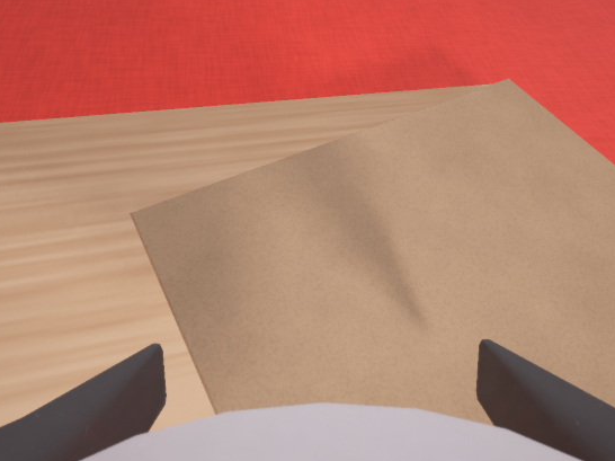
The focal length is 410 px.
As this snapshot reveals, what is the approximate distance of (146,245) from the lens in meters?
0.134

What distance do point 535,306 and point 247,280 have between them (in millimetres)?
95

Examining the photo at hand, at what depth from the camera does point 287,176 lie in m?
0.154

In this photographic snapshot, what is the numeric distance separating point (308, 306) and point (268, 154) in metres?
0.100

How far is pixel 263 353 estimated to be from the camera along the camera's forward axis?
11.7 cm

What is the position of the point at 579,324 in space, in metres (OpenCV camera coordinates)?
(0.088, 0.030, 0.128)

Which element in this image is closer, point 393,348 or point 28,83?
point 393,348

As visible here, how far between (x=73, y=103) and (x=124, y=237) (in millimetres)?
91

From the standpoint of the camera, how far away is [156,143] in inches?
7.91

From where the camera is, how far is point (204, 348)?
0.116 metres

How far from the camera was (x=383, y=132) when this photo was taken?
17.1cm

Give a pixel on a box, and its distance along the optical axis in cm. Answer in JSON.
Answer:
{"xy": [427, 266], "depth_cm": 13.6}

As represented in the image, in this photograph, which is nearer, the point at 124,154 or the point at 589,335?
the point at 589,335

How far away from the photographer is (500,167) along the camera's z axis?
165 millimetres

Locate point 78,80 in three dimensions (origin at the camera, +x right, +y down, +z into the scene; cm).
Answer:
(-12.2, -8.0, 22.3)

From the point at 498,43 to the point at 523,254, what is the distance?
0.203 metres

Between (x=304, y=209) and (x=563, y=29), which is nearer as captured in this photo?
(x=304, y=209)

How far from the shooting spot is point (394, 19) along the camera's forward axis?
28.4 cm
